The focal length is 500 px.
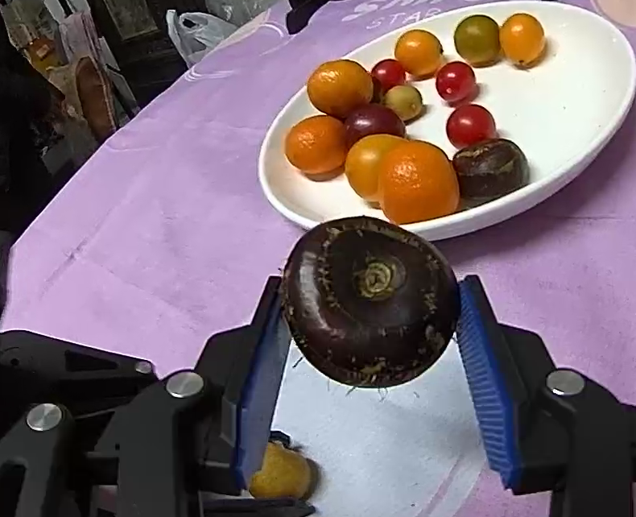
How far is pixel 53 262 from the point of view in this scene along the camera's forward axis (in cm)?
43.7

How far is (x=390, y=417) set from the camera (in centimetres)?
20.6

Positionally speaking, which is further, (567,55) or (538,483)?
(567,55)

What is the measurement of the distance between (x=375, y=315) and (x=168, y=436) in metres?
0.052

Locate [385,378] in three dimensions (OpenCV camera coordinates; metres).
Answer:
(0.014, 0.026, 0.105)

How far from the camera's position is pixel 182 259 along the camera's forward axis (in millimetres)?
350

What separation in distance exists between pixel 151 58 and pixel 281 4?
1.252 metres

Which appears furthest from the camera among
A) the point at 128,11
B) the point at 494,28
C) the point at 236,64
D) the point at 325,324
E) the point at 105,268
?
the point at 128,11

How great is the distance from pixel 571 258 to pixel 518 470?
6.76 inches

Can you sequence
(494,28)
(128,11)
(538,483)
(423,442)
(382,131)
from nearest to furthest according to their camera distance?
(538,483) → (423,442) → (382,131) → (494,28) → (128,11)

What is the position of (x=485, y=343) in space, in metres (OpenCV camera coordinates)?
(0.032, 0.018, 0.093)

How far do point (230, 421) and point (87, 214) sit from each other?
450 mm

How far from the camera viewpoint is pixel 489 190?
231 mm

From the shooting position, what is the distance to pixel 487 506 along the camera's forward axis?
0.524 feet

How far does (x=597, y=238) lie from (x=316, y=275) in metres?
0.166

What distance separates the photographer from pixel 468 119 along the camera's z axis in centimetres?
26.2

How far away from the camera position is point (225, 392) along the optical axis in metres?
0.085

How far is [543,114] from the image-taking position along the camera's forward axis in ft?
0.901

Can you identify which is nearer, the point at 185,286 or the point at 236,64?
the point at 185,286

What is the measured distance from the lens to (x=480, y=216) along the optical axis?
20.8 centimetres

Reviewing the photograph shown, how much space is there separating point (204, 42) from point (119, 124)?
0.801m

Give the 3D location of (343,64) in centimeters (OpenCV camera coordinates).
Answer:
(1.5, -12.6, 30.5)
